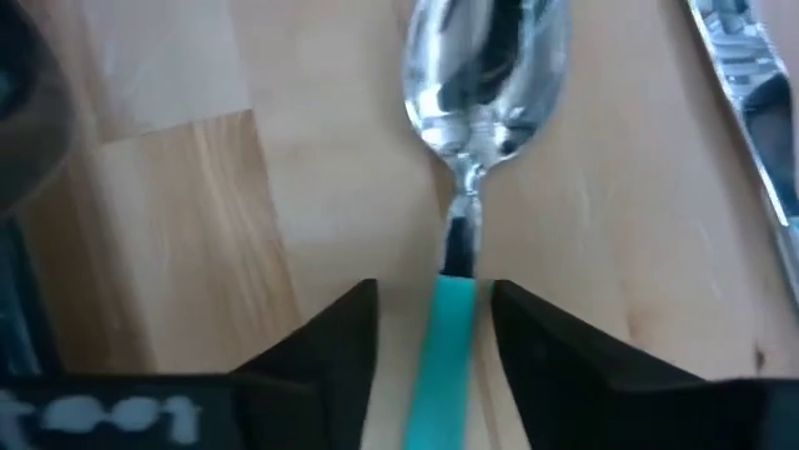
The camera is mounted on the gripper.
<question>Relative to the silver table knife at (744, 58), is steering to the right a move away from or toward it?</question>
<answer>toward</answer>
<question>Suppose the picture is mirrored left-to-right. Is the silver table knife at (744, 58) then to the left or right of the metal-bowled spoon at (487, 50)?</question>
<answer>left</answer>
